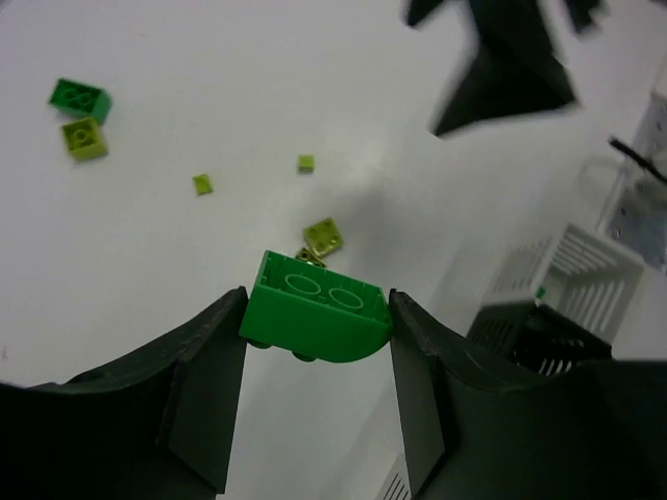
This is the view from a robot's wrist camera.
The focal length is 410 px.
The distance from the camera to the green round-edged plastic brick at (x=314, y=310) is 12.6cm.
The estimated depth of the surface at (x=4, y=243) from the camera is 40.2cm.
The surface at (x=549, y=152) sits 46.8cm from the camera.
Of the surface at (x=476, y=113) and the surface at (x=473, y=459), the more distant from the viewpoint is the surface at (x=476, y=113).
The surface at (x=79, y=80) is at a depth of 43.9cm.
